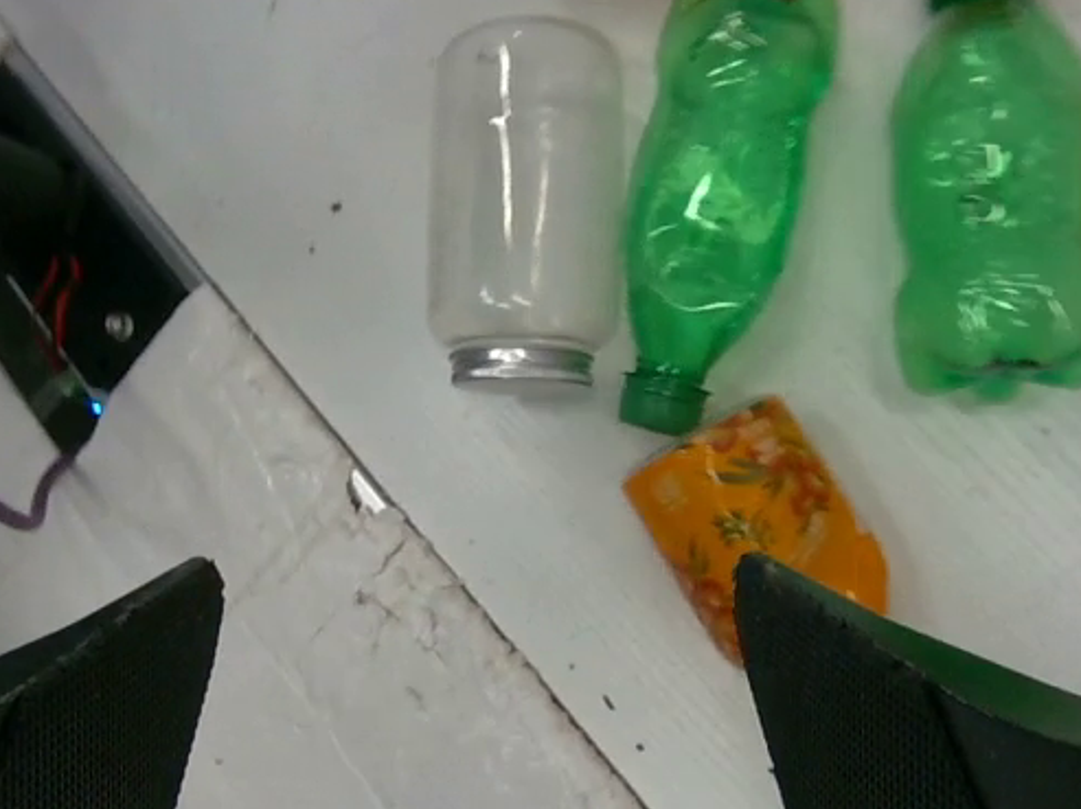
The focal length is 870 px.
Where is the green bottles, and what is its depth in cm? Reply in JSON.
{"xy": [726, 156], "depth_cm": 29.0}
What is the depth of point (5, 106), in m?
0.466
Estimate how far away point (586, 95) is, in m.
0.349
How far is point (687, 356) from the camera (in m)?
0.305
